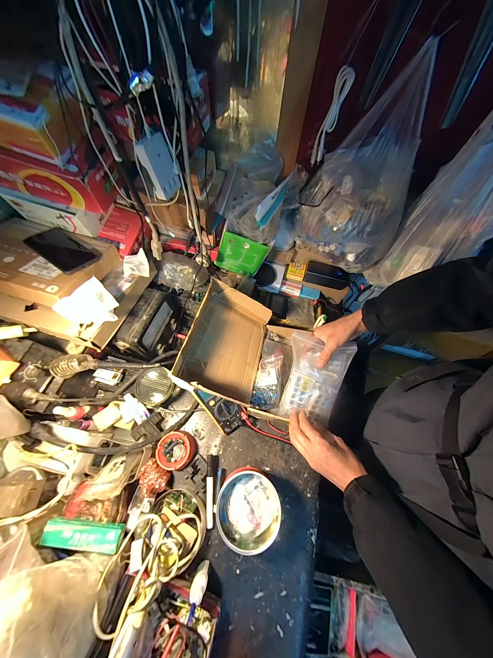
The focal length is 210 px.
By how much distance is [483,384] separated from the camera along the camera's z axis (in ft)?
0.87

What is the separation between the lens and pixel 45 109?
35.4cm

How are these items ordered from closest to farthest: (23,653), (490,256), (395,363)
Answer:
(23,653), (490,256), (395,363)

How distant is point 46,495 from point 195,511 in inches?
13.09

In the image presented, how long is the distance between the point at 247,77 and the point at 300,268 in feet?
1.50

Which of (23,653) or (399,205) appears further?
(399,205)

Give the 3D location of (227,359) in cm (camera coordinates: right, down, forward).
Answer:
(-4.8, 7.8, 53.4)

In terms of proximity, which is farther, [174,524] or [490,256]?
[174,524]

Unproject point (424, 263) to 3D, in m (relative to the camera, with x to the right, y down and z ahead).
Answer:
(0.401, -0.146, 0.477)

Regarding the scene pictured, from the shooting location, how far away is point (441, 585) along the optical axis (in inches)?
9.81

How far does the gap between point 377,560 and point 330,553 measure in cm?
86.0

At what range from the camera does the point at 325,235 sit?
495mm

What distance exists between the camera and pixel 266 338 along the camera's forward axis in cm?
61.4

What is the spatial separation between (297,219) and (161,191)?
366mm

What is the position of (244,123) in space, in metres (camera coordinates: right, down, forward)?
(-0.007, -0.927, 0.957)

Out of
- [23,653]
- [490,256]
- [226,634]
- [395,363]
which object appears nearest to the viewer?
[23,653]

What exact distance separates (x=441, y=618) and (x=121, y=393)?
0.63m

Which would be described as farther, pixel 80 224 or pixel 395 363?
pixel 395 363

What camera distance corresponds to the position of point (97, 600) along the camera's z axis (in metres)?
0.35

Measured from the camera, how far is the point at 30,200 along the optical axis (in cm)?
47.4

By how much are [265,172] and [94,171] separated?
376mm

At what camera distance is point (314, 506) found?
19.61 inches

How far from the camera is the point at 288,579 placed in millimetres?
440
